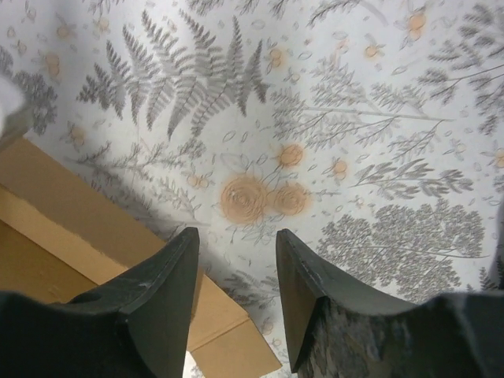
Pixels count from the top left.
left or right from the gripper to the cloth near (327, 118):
Right
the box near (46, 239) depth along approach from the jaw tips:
6.3 cm
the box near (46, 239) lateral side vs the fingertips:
Left
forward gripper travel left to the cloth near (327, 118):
15.3 cm
